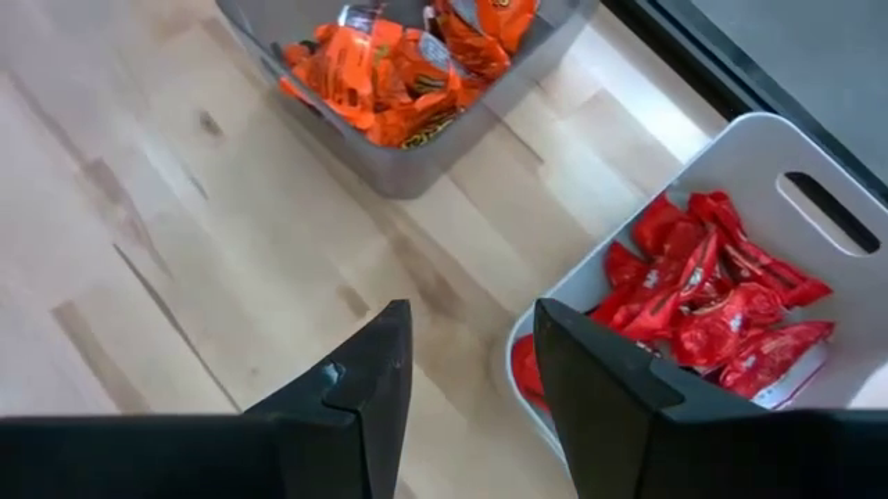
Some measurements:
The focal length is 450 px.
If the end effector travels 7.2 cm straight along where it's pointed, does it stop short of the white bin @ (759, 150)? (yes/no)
Yes.
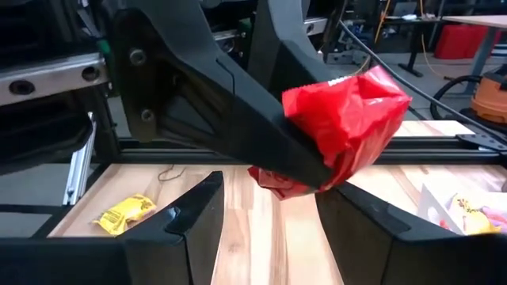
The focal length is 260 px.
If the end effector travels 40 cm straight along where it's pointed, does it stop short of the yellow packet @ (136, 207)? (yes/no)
No.
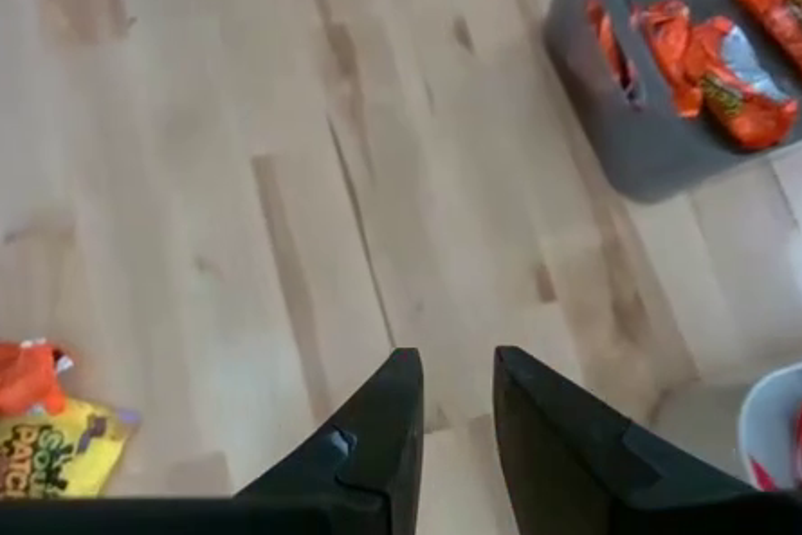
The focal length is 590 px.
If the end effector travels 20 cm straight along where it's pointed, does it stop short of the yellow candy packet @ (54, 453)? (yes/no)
No.
